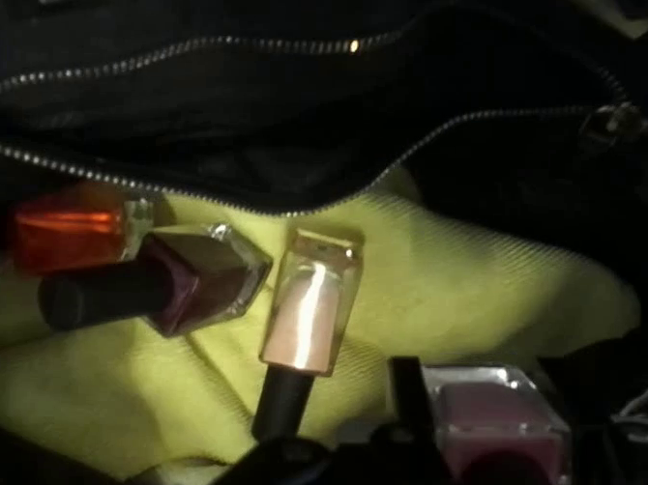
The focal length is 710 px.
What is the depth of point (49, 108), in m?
0.177
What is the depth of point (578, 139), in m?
0.219
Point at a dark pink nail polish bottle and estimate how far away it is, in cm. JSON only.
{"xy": [496, 413], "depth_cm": 14.9}
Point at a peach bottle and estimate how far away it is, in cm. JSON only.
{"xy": [308, 326], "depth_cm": 23.8}
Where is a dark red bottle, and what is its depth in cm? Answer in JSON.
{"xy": [206, 280], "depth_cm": 22.3}
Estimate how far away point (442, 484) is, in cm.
10.5
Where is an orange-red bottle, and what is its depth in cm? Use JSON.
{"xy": [68, 231], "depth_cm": 22.6}
